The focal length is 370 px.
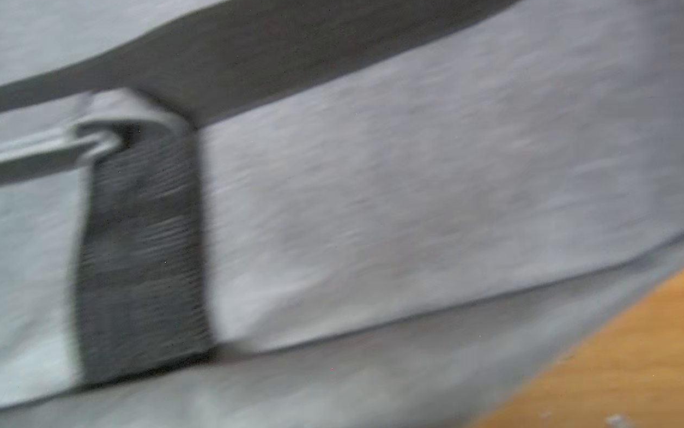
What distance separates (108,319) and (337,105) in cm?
6.9

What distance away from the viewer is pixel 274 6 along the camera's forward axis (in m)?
0.100

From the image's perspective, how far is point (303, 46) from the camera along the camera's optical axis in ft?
0.310

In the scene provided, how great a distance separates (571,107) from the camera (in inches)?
3.31

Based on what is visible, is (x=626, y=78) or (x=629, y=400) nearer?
(x=626, y=78)

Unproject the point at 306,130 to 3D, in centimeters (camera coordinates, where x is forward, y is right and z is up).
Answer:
(8.8, -0.9, 1.8)

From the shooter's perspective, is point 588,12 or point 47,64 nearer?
point 588,12

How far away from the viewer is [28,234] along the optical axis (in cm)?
9.1

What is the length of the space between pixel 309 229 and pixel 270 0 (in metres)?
0.061

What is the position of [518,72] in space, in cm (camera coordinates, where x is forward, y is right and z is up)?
(8.8, 4.1, 3.0)

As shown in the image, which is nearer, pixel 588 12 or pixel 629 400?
pixel 588 12

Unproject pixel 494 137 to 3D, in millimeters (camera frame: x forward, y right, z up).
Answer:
(83, 34, 16)

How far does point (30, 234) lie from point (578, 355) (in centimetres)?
17.2

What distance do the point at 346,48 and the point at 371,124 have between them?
2.1 cm

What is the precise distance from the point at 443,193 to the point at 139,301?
0.070 metres

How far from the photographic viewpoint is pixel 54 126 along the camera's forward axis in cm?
9.3

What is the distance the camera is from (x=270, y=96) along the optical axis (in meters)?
0.092

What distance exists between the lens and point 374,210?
80 millimetres

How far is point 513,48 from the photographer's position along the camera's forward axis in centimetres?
9.0

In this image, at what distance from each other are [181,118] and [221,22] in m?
0.027

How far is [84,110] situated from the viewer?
3.70 inches
